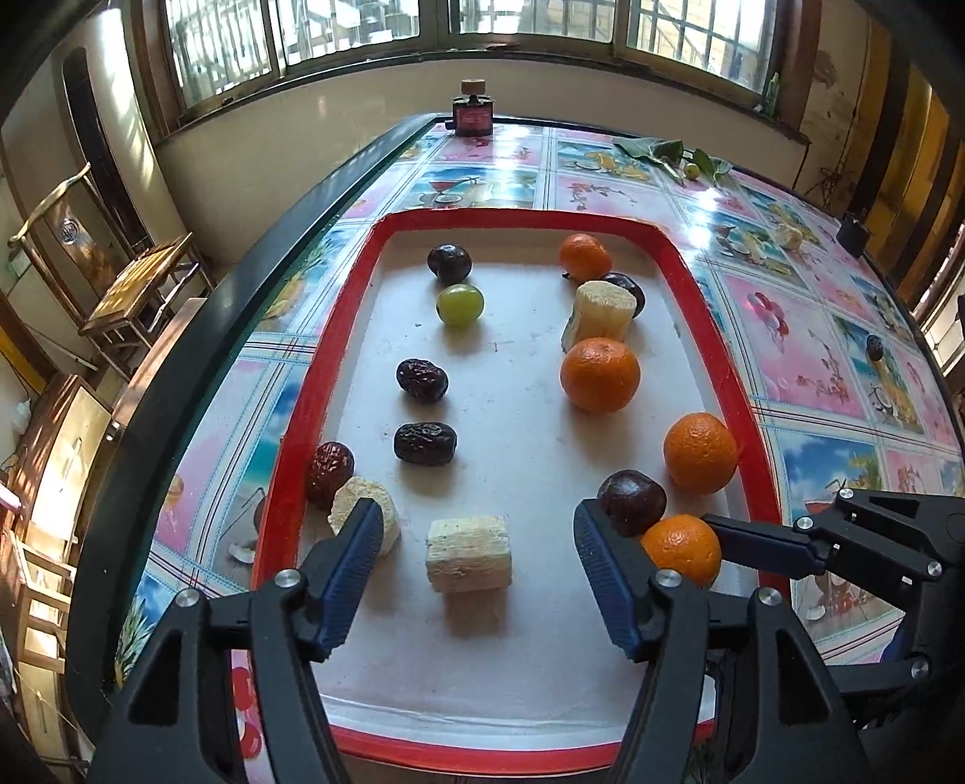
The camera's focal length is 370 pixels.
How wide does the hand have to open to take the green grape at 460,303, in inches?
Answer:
Close to 1.0 in.
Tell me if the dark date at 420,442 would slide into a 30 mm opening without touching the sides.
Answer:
yes
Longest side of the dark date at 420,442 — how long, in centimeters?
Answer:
Looks like 2.6 cm.
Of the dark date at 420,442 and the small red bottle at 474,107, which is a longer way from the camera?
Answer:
The small red bottle is further.
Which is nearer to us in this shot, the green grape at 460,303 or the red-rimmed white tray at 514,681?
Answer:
the red-rimmed white tray
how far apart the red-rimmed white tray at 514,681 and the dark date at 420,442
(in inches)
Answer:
roughly 4.0 in
